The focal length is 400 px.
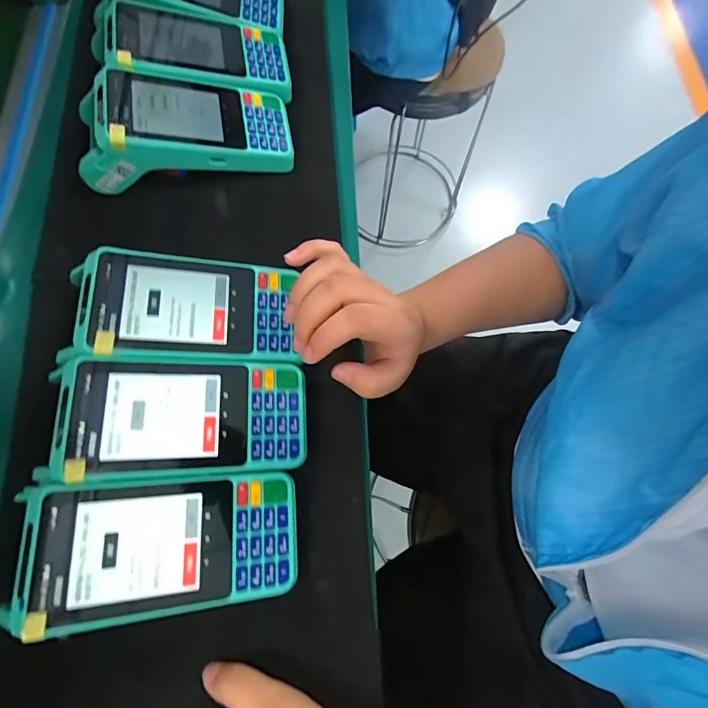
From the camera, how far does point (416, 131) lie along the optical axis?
1358mm

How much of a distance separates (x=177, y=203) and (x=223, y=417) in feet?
0.670

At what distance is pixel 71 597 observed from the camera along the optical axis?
21.5 cm

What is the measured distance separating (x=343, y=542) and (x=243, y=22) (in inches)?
18.24

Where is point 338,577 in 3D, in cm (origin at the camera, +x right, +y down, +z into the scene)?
(-1.0, 14.8, 26.7)

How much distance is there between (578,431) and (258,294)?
0.224 metres

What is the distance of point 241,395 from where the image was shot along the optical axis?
27.2 centimetres

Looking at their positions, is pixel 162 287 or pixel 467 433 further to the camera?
pixel 467 433

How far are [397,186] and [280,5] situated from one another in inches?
37.86

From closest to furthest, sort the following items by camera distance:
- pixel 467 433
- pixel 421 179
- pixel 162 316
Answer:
pixel 162 316, pixel 467 433, pixel 421 179

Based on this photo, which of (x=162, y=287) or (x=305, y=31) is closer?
(x=162, y=287)

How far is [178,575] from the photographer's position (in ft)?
0.765

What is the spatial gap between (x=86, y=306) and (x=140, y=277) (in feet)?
0.122

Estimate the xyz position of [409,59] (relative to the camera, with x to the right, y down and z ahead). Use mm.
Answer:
(95, -503, 686)

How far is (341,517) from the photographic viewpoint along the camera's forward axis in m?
0.277

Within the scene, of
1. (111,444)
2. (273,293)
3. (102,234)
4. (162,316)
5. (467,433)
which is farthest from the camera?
(467,433)

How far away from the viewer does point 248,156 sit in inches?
13.25

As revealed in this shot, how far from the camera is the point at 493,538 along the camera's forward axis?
1.427 ft

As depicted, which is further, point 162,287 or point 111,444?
point 162,287

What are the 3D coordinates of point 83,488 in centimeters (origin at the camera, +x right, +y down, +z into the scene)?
(-15.4, 7.6, 22.9)

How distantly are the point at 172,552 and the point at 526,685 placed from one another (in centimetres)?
36.7

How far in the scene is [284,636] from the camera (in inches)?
10.21

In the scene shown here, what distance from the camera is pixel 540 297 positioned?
353 mm
